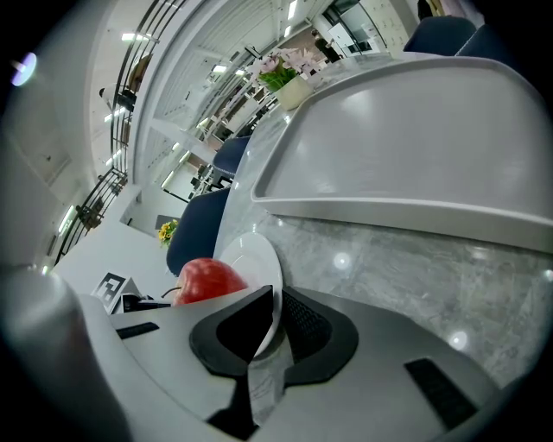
camera range to pixel [352, 132]: 115 millimetres.
pixel [349, 153] range from camera: 109 millimetres.
depth at pixel [310, 209]: 107 millimetres.
viewer distance to pixel [189, 249]: 341 millimetres.
line length pixel [310, 209] to pixel [284, 262]: 59 millimetres.
